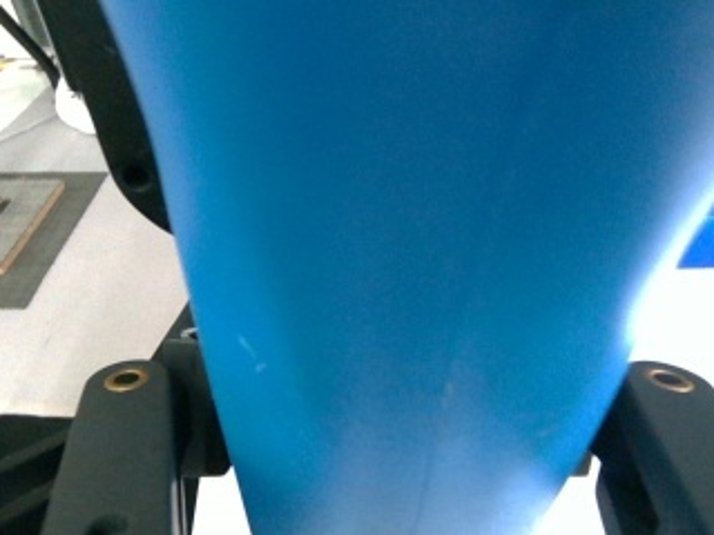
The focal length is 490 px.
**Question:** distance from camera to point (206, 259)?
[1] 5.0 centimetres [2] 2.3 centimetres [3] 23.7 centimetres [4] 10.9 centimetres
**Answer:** 1

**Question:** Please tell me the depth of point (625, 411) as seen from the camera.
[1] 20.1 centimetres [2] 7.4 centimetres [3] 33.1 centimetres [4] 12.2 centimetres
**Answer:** 2

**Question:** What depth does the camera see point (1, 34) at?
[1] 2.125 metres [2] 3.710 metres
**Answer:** 1

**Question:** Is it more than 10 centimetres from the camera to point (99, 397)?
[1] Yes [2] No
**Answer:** 2

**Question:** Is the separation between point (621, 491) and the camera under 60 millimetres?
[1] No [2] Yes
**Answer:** 1

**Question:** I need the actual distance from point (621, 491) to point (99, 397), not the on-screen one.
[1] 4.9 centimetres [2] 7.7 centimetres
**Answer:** 2

